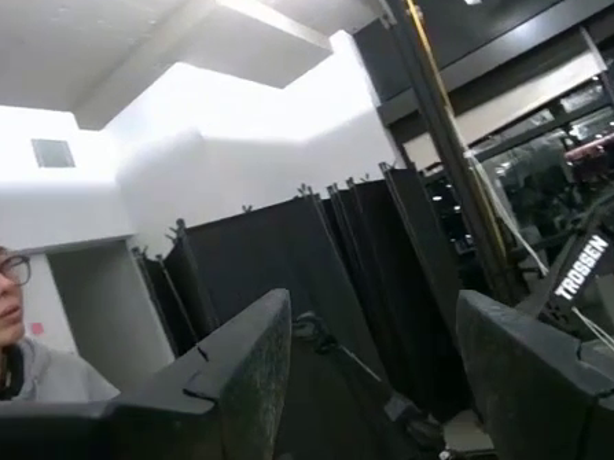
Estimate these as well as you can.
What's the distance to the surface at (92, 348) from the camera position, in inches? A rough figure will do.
127 in
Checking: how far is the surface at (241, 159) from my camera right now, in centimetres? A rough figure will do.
322 cm
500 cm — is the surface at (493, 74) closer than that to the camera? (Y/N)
Y
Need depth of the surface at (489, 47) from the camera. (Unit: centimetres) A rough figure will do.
319 cm
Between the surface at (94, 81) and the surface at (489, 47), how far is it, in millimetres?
2847 mm
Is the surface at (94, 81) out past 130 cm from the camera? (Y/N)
Y
